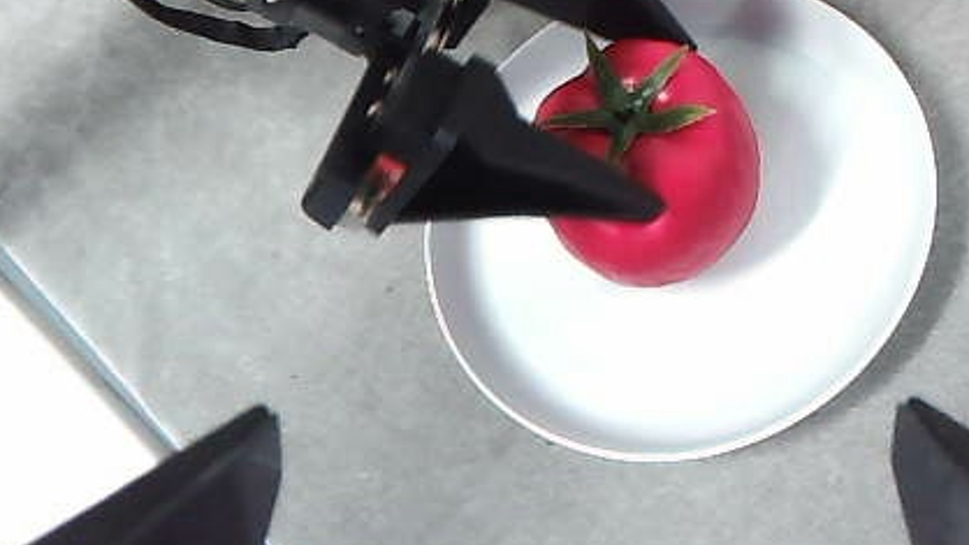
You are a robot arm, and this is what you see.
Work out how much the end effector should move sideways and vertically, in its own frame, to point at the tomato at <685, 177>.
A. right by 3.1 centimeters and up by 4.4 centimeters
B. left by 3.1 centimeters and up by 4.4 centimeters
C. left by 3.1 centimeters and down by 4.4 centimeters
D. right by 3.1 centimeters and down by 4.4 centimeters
D.
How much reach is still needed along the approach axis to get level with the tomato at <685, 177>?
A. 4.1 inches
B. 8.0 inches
B.
